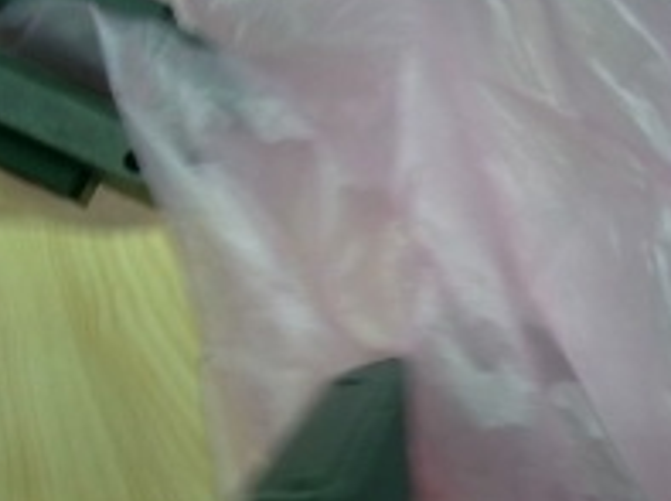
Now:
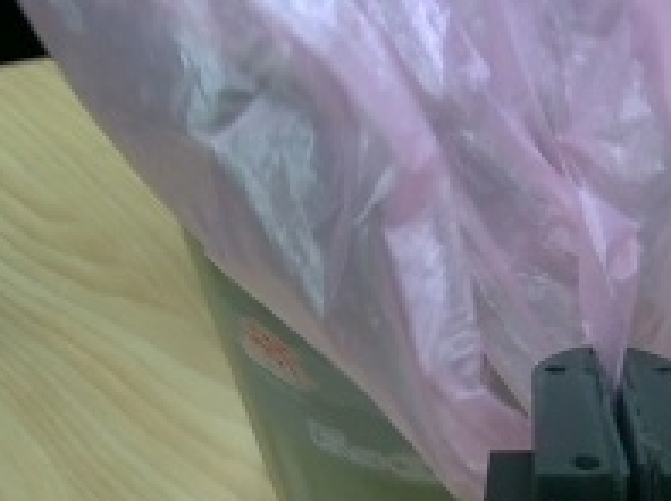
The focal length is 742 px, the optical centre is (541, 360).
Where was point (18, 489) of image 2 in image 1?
out of view
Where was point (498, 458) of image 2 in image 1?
on the gripper
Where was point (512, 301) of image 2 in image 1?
out of view
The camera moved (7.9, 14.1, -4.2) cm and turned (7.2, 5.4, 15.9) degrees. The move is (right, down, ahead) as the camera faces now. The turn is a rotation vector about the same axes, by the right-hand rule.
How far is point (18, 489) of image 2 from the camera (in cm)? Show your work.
Match in image 1: out of view, so can't triangulate
Depth by eye ≈ 28.1 cm
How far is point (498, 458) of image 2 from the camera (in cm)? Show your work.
Match in image 1: it moves with the camera, so can't triangulate
Depth by eye ≈ 9.4 cm
